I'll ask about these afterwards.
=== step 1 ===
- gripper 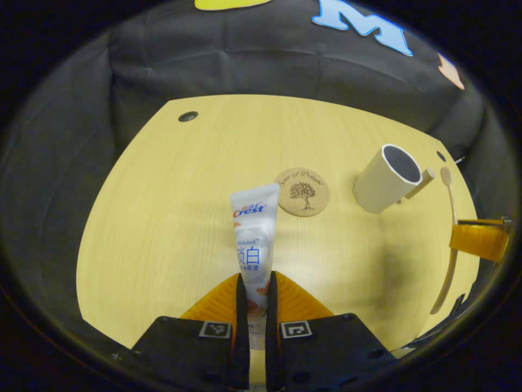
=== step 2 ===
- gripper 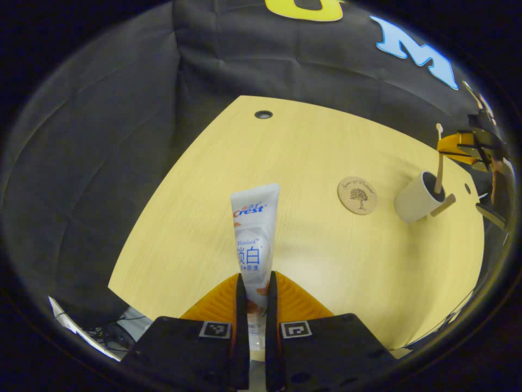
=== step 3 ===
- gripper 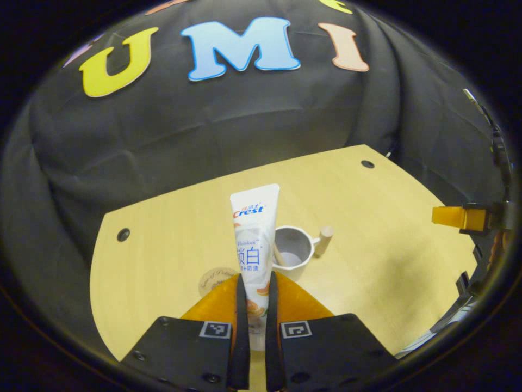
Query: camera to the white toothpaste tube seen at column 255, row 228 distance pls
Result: ~118 mm.
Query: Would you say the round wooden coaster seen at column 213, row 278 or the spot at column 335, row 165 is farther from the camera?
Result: The spot at column 335, row 165.
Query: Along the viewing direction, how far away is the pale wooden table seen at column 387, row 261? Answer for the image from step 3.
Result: ~290 mm.
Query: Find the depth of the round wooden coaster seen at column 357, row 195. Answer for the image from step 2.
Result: ~361 mm.
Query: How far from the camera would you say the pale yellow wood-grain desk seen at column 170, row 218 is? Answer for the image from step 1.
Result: ~261 mm.
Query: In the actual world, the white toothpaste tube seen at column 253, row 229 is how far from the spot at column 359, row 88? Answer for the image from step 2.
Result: ~702 mm.
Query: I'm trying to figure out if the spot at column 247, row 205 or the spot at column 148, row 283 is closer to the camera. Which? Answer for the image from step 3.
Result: The spot at column 247, row 205.
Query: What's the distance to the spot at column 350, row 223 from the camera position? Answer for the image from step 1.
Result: ~261 mm.
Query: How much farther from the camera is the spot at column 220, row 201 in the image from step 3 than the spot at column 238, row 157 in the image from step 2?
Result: 86 mm.
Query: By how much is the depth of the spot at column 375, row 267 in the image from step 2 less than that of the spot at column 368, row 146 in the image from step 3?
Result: 504 mm.
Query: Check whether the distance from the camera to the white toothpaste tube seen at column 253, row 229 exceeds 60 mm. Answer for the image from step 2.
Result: Yes.
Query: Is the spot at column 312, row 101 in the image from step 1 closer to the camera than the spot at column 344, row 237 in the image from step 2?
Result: No.
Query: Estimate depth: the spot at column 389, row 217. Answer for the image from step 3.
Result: ~394 mm.
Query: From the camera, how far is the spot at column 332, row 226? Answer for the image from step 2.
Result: ~328 mm.
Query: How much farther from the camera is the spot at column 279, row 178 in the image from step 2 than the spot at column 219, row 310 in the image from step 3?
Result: 314 mm.
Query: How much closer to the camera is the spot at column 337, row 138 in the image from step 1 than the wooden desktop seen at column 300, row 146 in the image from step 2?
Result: 76 mm.
